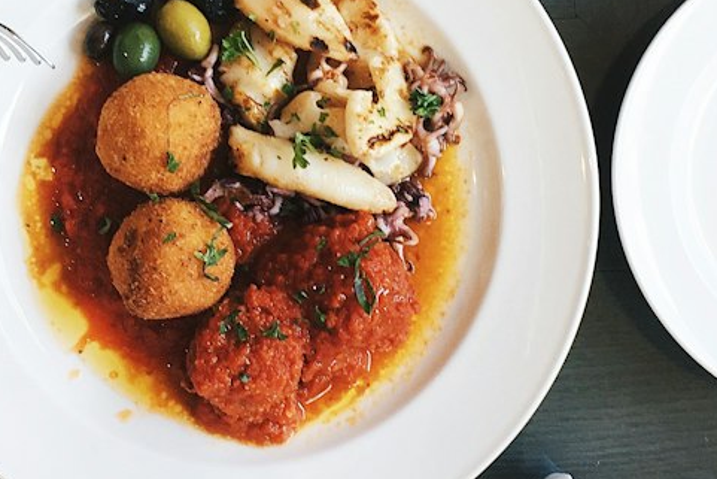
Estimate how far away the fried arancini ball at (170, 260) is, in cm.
58.5
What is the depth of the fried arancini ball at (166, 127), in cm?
59.4
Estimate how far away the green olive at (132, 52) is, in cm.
60.5
